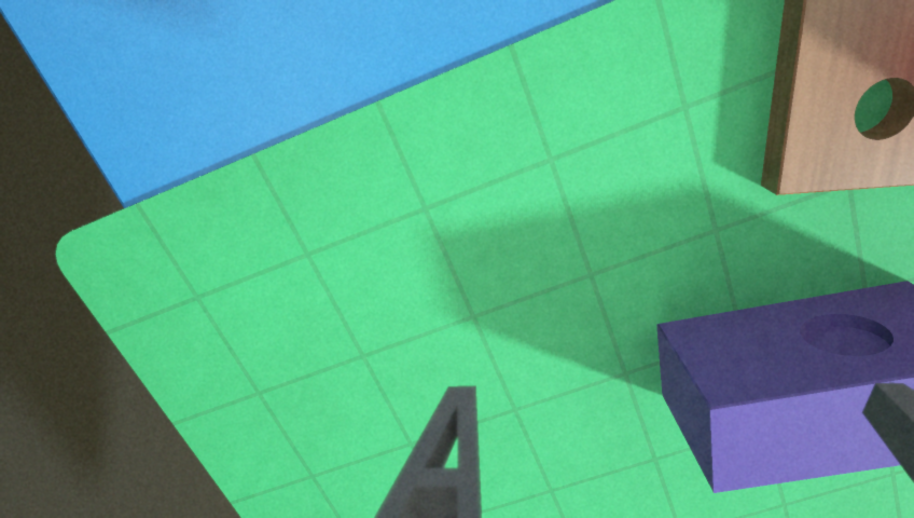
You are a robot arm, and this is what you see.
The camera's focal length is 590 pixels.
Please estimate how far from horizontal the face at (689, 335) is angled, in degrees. 90
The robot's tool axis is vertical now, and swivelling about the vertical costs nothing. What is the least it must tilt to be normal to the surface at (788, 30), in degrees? 90
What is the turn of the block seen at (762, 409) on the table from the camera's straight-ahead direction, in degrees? 79
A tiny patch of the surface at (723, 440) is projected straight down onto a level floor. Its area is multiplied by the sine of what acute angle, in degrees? 90
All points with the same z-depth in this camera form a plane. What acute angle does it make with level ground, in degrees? 23
